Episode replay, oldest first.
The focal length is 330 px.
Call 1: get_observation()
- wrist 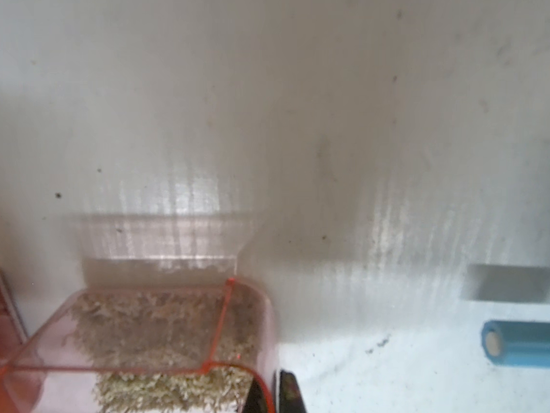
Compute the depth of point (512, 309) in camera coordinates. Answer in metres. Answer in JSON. {"estimate_m": 0.100}
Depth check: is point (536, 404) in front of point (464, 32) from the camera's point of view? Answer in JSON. {"estimate": false}
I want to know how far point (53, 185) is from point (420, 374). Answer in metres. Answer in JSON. {"estimate_m": 0.125}
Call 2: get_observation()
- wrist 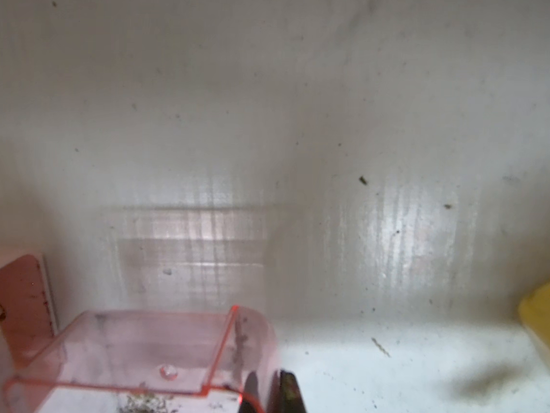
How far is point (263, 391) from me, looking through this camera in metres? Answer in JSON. {"estimate_m": 0.092}
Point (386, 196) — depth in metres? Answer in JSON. {"estimate_m": 0.101}
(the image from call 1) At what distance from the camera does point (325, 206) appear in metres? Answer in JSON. {"estimate_m": 0.087}
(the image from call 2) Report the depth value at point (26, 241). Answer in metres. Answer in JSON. {"estimate_m": 0.110}
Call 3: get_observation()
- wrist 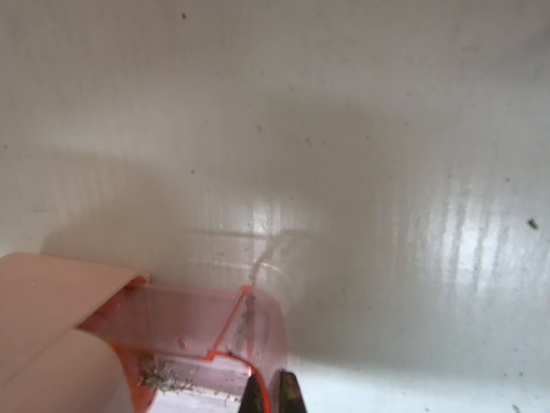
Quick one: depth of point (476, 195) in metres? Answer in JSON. {"estimate_m": 0.080}
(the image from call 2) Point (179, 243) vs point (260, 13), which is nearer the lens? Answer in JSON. {"estimate": "point (260, 13)"}
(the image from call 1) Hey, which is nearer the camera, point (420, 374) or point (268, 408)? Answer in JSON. {"estimate": "point (268, 408)"}
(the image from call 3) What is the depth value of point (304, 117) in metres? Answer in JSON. {"estimate_m": 0.083}
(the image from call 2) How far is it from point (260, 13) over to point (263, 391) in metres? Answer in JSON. {"estimate_m": 0.098}
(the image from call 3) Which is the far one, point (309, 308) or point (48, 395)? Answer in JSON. {"estimate": "point (309, 308)"}
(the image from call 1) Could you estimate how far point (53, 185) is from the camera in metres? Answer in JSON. {"estimate_m": 0.083}
